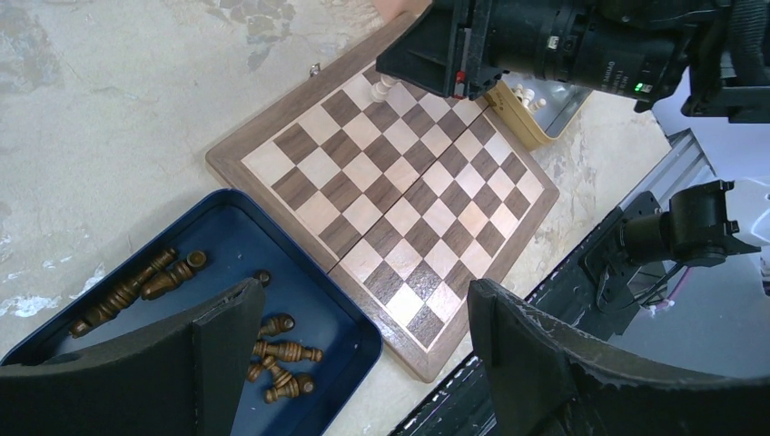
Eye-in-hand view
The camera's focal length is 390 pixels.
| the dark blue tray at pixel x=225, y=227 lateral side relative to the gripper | left |
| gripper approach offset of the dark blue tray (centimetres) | 14.0 |
